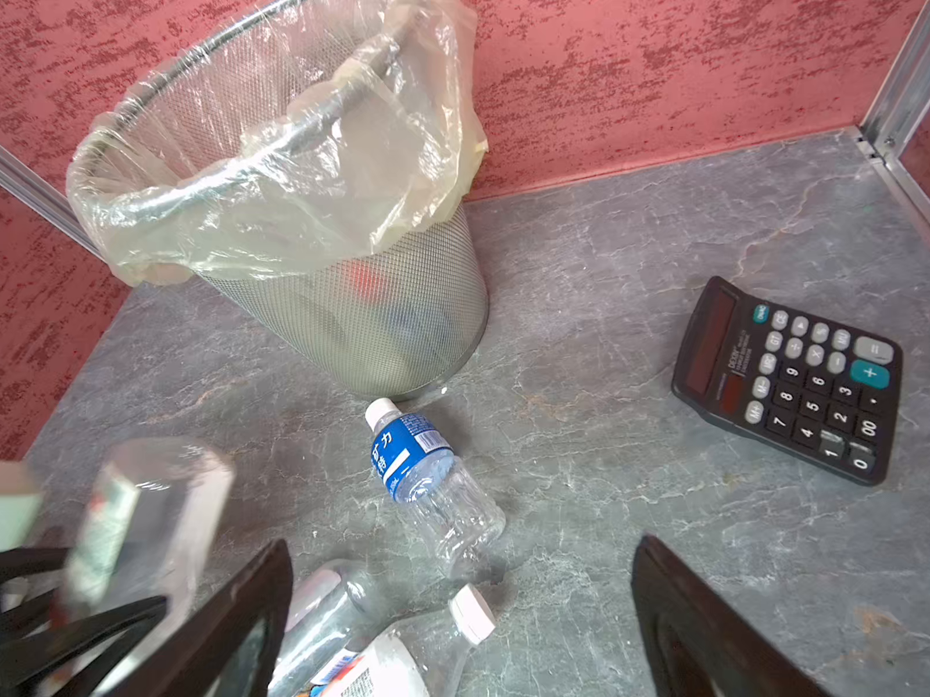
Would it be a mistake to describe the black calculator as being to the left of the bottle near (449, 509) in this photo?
Yes
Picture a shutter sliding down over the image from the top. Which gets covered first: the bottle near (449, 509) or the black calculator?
The black calculator
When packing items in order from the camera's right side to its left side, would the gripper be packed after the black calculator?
Yes
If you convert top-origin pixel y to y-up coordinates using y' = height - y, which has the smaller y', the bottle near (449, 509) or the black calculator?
The bottle
